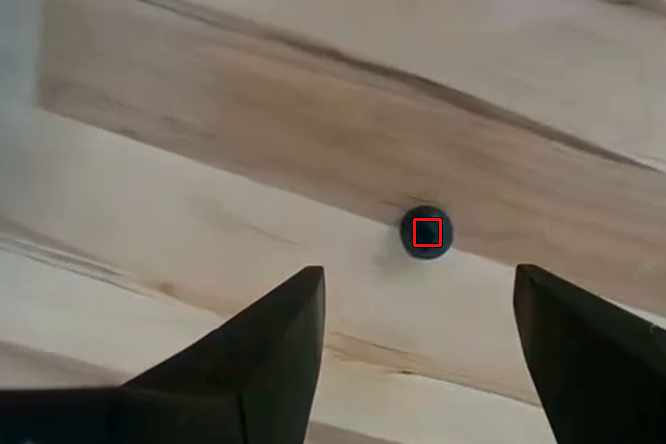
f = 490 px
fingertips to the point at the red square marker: 3.5 centimeters
